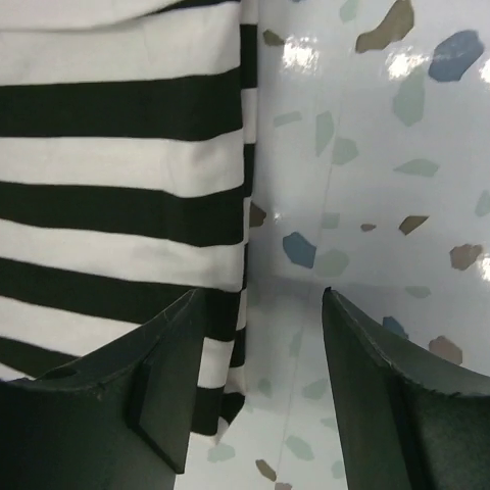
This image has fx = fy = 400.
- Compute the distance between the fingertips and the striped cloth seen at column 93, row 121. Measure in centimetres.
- 9.1 centimeters.
